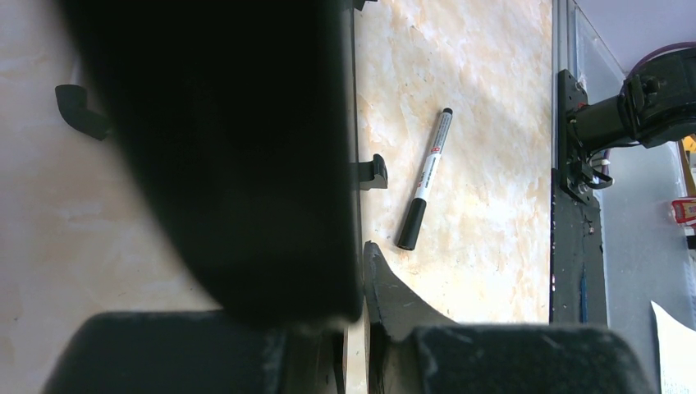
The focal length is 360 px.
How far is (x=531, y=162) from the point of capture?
0.401 metres

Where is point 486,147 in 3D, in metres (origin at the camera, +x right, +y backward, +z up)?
(0.131, -0.351, 0.049)

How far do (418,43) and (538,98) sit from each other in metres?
0.217

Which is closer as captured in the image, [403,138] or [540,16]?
[403,138]

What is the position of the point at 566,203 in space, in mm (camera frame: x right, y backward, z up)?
(259, -429, -7)

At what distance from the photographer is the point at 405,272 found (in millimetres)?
254

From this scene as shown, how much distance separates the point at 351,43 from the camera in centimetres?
27.0

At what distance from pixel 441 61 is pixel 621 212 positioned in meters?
0.400

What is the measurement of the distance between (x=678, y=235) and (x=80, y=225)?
3.011 ft

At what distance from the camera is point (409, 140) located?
0.286m

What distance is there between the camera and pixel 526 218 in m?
0.368

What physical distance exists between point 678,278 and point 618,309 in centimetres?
29.7

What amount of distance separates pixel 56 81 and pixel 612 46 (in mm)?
853

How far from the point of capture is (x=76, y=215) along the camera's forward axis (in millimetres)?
150

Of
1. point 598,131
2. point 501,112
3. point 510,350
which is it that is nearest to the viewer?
point 510,350

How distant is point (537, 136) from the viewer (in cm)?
42.3

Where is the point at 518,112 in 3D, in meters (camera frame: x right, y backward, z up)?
(0.190, -0.408, 0.098)

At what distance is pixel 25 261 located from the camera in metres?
0.137

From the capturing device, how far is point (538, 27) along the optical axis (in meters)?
0.497

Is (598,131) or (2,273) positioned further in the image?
(598,131)

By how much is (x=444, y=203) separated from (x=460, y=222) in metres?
0.024

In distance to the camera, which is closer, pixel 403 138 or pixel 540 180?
pixel 403 138

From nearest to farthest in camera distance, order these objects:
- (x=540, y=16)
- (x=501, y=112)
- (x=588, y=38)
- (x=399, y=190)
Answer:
1. (x=399, y=190)
2. (x=501, y=112)
3. (x=540, y=16)
4. (x=588, y=38)
